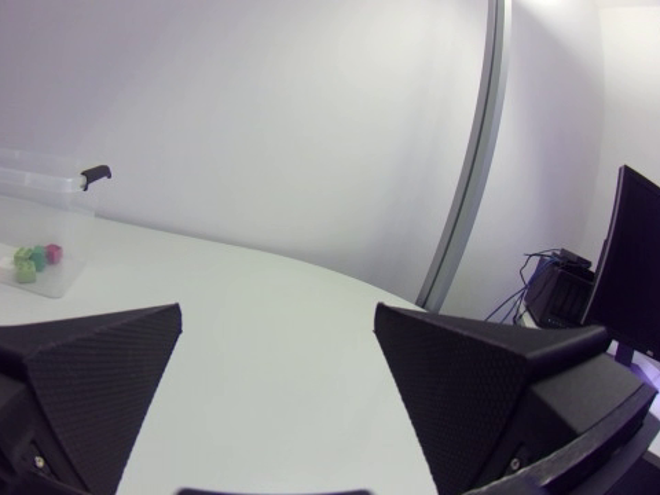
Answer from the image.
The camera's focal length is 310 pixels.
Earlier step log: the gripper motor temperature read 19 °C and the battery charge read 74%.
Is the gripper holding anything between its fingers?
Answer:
No, the space between the fingers is empty.
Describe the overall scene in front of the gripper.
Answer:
A mostly bare white table stands against a pale wall, with a clear plastic bin holding a few small colourful blocks on the left. A dark monitor and some electronics with cables are on the right. Black gripper fingers reach in from the bottom corners.
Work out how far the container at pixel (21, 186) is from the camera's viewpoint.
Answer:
23.2 cm.
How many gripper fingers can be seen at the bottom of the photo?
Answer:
Two fingers.
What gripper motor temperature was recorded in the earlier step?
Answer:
The gripper motor temperature was 19 °C.
